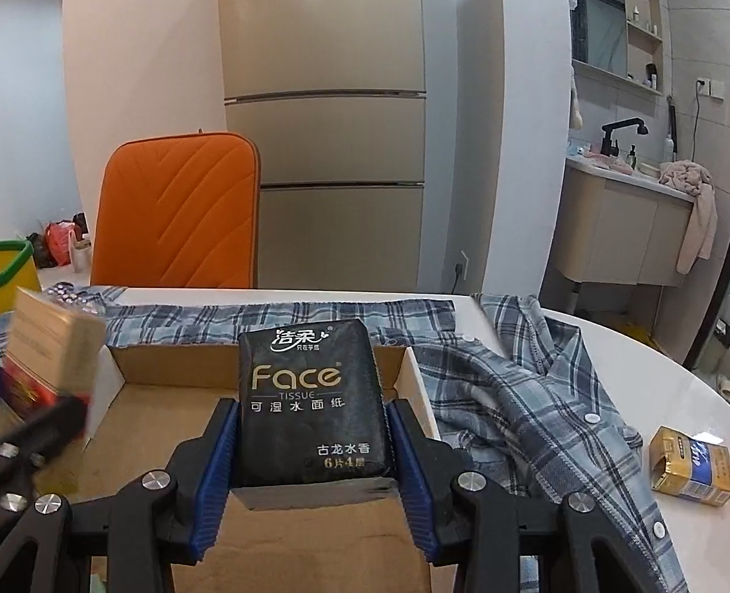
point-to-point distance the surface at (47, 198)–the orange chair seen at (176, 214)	115.6 inches
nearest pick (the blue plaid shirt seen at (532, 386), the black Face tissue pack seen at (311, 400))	the black Face tissue pack
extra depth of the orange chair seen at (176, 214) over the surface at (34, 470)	15.1 inches
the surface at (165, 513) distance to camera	2.5 inches
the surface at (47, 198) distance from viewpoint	86.6 inches
